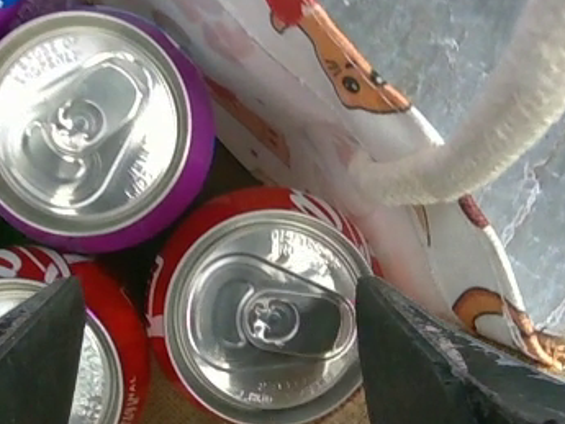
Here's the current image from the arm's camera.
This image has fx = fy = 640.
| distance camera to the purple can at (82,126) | 15.1 cm |
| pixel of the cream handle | (562,28) |
